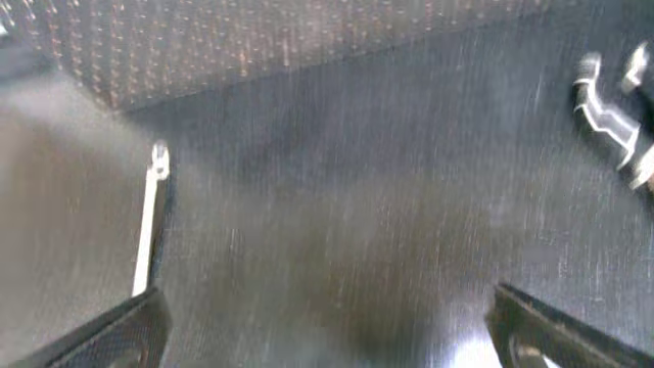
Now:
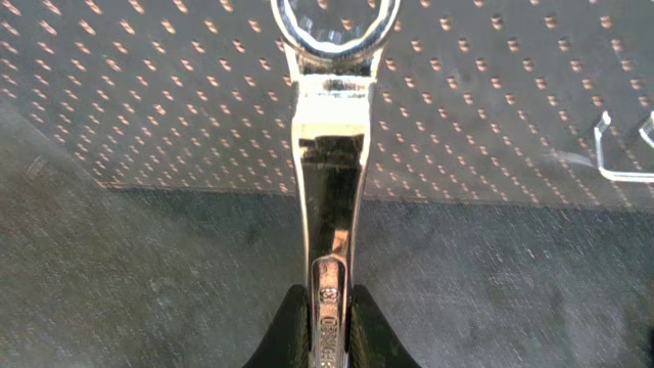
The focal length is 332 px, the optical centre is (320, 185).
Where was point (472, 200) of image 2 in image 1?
[401, 36]
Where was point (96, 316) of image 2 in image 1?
[109, 198]
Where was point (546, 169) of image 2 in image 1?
out of view
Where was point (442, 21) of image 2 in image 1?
out of view
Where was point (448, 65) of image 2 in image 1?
out of view
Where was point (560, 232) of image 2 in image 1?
[481, 40]
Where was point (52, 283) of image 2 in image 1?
[73, 186]
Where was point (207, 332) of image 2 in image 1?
[195, 185]
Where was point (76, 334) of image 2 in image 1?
[96, 214]
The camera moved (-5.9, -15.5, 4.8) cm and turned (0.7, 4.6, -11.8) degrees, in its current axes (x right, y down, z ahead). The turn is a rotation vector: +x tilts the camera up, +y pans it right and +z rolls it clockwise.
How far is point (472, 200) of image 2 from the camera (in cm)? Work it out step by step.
Match in image 1: (401, 36)
Lens distortion: small
With the camera's turn undone = (401, 36) rotated by (-0.7, -4.6, 11.8) degrees = (401, 60)
Parallax in y = 60 − 200 = -140 px
Pixels from centre = 60 − 185 = -125 px
Depth = (focal length × move down − pixels from centre × move ahead) / parallax = (332 × (-15.5) − (-125) × 4.8) / (-140) = (-5146 − (-600)) / (-140) = -4546 / (-140) = 32.5 cm
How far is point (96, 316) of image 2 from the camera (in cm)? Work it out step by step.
Match in image 1: (109, 198)
Lens distortion: small
With the camera's turn undone = (109, 198) rotated by (-0.7, -4.6, 11.8) degrees = (71, 154)
Parallax in y = 154 − 316 = -162 px
Pixels from centre = 154 − 185 = -31 px
Depth = (focal length × move down − pixels from centre × move ahead) / parallax = (332 × (-15.5) − (-31) × 4.8) / (-162) = (-5146 − (-148.8)) / (-162) = -4997.2 / (-162) = 30.8 cm
